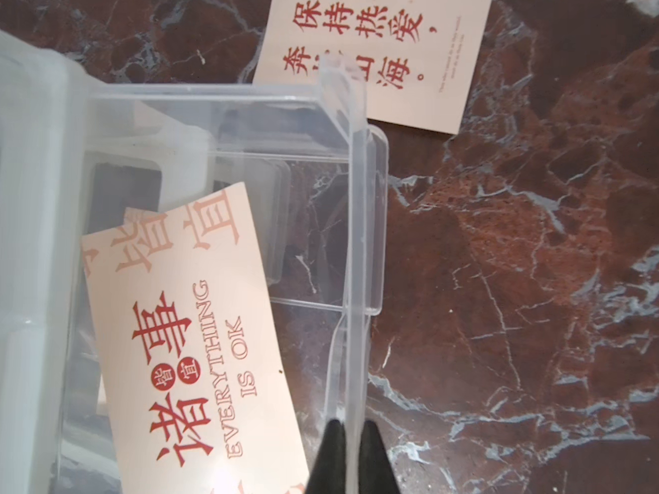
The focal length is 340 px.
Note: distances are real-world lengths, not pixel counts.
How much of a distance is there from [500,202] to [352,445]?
15.4 cm

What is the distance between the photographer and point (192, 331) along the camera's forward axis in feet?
0.45

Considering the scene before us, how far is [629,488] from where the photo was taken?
0.581 feet

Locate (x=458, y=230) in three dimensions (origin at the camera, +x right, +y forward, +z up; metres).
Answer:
(0.079, 0.202, 0.009)

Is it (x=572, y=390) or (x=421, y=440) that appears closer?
(x=572, y=390)

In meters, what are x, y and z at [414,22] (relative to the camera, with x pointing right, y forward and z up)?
(0.054, 0.208, 0.132)

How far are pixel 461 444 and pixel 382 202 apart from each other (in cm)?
14.6

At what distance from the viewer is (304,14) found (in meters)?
0.23

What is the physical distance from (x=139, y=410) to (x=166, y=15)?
0.26 meters

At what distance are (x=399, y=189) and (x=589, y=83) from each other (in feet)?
0.39

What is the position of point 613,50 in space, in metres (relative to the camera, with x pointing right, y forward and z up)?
(0.158, 0.176, 0.102)

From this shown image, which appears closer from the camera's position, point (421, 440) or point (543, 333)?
point (543, 333)

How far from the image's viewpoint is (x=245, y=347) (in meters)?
0.13

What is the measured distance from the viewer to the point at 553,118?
0.609ft

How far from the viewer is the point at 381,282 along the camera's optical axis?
0.708 ft

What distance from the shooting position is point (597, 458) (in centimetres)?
18.2

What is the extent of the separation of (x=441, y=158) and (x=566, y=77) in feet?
0.26

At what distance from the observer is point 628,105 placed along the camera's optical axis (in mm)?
175

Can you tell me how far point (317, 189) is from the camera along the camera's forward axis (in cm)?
22.8

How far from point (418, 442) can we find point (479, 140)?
6.99 inches
